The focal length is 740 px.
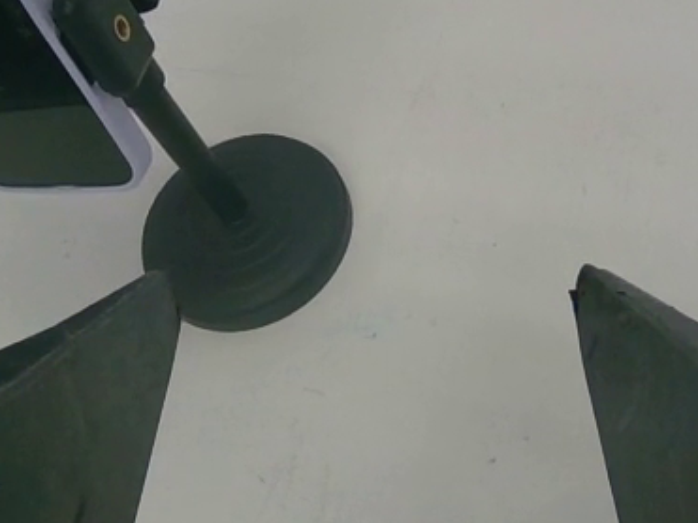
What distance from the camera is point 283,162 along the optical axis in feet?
1.286

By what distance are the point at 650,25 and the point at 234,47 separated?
25.4 centimetres

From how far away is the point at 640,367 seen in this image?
11.3cm

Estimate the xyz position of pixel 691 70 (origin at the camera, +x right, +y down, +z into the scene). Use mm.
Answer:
(181, -101, 371)

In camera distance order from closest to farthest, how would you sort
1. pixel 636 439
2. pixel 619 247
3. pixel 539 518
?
1. pixel 636 439
2. pixel 539 518
3. pixel 619 247

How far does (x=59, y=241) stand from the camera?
1.388ft

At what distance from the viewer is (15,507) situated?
0.089m

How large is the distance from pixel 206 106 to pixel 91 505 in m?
0.364

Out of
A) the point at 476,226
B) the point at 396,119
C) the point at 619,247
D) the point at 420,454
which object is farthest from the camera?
the point at 396,119

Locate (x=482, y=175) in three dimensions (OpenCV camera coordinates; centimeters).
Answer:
(6.9, -4.4, 37.2)

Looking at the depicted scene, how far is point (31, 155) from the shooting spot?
253mm

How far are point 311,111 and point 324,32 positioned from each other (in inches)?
2.54

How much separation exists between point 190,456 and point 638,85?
0.949 feet

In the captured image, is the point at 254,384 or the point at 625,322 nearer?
the point at 625,322

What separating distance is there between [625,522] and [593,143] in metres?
0.274

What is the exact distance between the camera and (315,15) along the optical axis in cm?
46.4

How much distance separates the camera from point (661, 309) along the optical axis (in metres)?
0.118

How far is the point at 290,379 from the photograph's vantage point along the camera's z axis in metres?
0.345

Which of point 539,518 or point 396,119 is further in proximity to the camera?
point 396,119

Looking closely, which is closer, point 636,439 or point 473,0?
point 636,439

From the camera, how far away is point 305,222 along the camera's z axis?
1.208ft

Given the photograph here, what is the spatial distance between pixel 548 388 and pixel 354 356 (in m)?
0.088

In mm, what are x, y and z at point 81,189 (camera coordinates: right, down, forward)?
(-95, -26, 264)
